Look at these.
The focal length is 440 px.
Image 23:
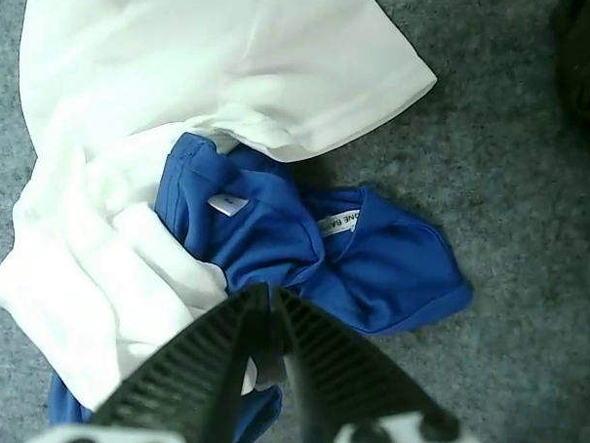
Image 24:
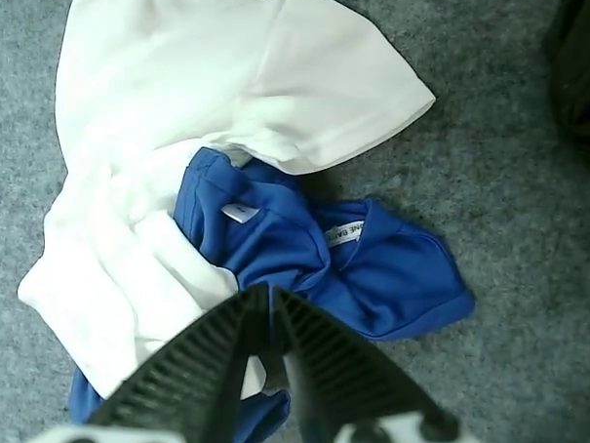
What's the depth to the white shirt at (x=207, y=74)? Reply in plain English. The white shirt at (x=207, y=74) appears at a camera distance of 24.5 centimeters.
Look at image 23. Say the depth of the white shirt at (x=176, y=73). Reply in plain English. The camera is separated from the white shirt at (x=176, y=73) by 22.5 centimeters.
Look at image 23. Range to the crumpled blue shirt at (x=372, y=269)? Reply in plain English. The depth at the crumpled blue shirt at (x=372, y=269) is 23.8 centimeters.
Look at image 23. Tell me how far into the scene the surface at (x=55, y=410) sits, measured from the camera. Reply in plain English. The distance from the camera to the surface at (x=55, y=410) is 20.0 centimeters.
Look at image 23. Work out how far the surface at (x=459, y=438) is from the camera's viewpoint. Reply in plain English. Seen from the camera, the surface at (x=459, y=438) lies at a depth of 7.5 centimeters.
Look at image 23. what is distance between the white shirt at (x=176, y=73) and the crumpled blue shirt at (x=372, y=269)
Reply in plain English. Measured point to point, the white shirt at (x=176, y=73) and the crumpled blue shirt at (x=372, y=269) are 14.5 centimeters apart.
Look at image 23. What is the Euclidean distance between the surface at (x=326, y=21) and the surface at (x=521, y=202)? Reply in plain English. The distance separating the surface at (x=326, y=21) and the surface at (x=521, y=202) is roughly 13.7 centimeters.
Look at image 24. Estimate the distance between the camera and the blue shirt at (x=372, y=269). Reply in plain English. The range from the camera to the blue shirt at (x=372, y=269) is 24.9 centimeters.
